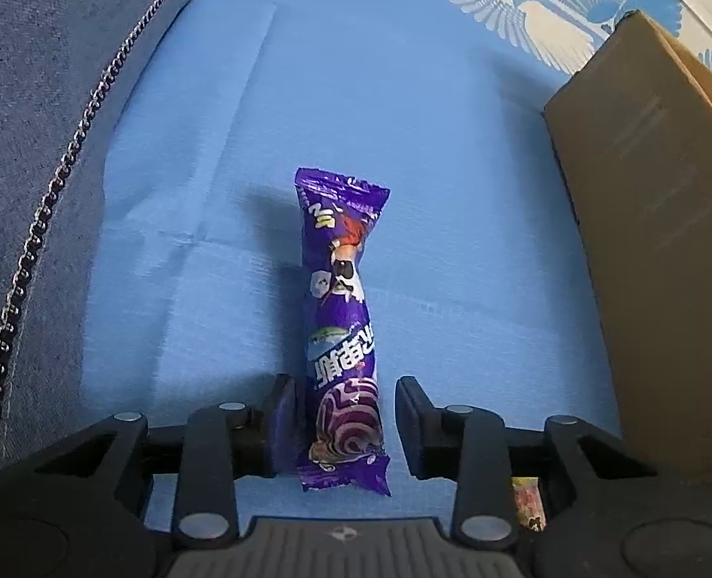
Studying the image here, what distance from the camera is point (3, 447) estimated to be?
0.096m

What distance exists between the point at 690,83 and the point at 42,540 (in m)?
0.344

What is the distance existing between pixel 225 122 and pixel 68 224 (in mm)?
110

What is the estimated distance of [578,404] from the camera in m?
0.232

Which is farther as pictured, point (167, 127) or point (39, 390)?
point (167, 127)

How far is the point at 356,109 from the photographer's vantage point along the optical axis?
0.272m

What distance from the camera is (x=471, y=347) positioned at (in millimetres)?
220

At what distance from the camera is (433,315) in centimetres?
22.0

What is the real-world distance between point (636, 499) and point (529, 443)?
0.104 ft

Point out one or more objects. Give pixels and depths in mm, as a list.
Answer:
- purple bar (341, 324): 151 mm
- blue cloth (426, 111): 301 mm

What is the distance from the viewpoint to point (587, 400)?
0.236 meters

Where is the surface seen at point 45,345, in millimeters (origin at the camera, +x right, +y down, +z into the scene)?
(-96, 19, 126)

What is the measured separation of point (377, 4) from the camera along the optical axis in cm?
36.2

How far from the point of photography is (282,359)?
0.589ft

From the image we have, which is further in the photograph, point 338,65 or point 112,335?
point 338,65

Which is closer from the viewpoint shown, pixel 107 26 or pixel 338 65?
pixel 107 26

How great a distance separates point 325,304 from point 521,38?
1.466 feet

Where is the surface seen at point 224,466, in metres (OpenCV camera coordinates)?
(-0.022, 0.030, 0.076)
